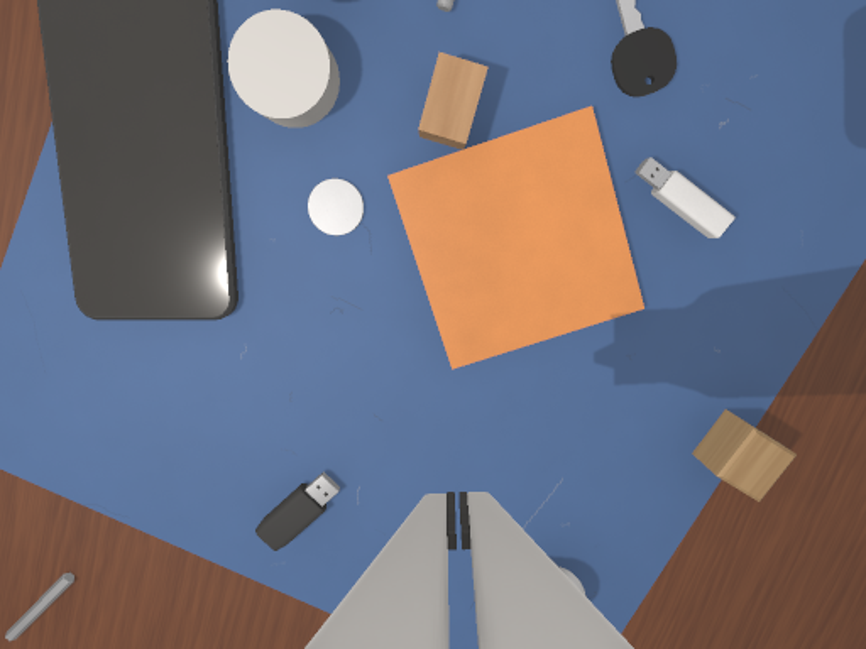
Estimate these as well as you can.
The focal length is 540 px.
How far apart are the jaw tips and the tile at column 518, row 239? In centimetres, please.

14.2 cm

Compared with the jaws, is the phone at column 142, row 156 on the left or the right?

left

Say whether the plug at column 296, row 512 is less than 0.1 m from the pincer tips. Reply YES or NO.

NO

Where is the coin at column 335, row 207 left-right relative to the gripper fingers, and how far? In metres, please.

left: 0.053 m

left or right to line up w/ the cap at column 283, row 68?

left

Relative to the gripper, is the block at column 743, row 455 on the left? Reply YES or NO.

NO

